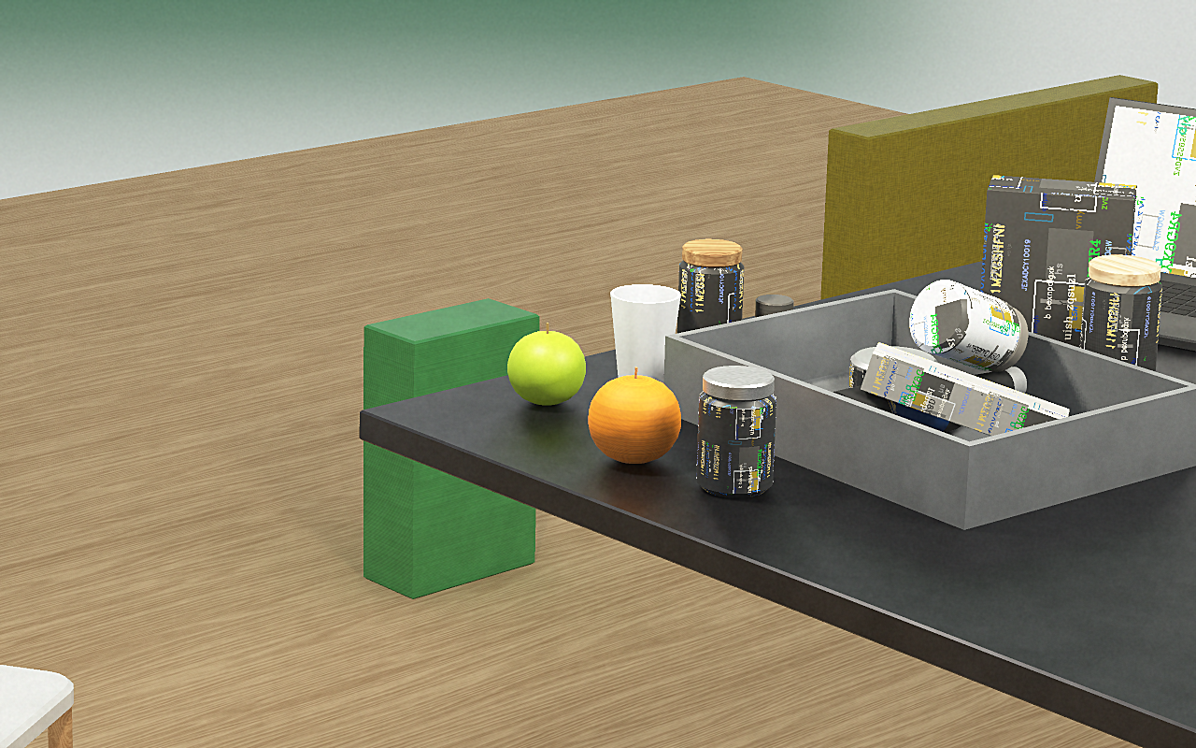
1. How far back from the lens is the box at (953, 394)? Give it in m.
2.68 m
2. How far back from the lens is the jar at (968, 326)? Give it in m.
2.74 m
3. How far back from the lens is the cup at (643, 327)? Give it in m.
2.88 m
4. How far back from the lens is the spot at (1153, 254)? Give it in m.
3.31 m
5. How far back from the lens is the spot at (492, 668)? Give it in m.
4.65 m
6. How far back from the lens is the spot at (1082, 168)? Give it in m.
5.95 m
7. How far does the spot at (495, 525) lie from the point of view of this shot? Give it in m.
5.01 m
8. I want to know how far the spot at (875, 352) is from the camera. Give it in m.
2.69 m
